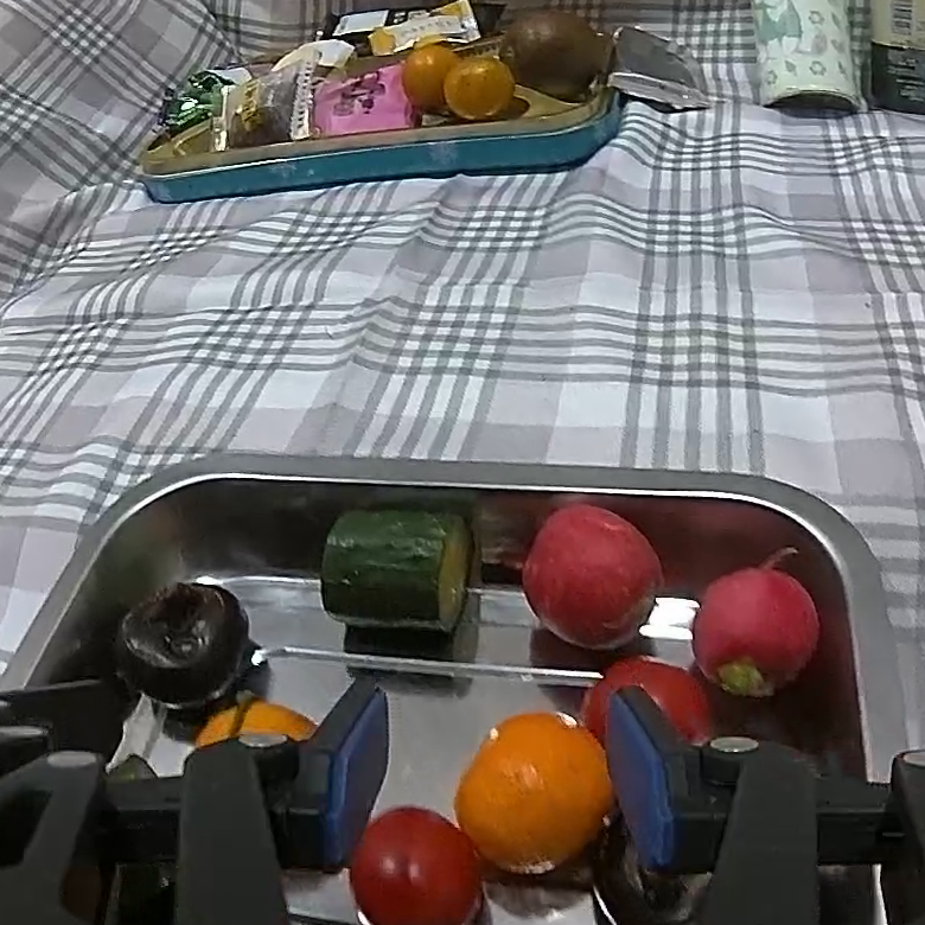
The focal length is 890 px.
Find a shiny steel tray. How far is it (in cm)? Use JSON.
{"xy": [244, 525], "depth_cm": 30.2}
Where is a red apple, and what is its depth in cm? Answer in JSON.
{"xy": [594, 573], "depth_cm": 25.1}
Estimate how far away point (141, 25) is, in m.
0.567
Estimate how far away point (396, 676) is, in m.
0.273
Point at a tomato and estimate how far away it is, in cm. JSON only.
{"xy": [416, 868], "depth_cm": 19.3}
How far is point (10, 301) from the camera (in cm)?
44.7
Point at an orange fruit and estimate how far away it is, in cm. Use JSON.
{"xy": [535, 788], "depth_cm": 20.4}
